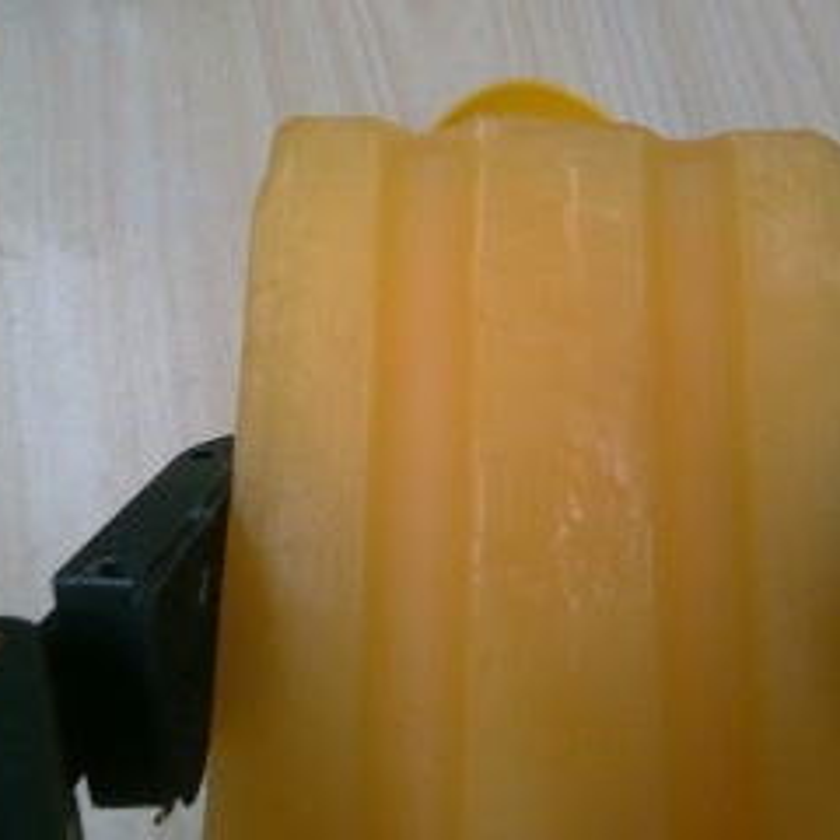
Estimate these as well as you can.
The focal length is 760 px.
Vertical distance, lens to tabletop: 0.214 meters
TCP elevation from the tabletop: 0.104 meters
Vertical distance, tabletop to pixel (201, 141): 0.000 meters
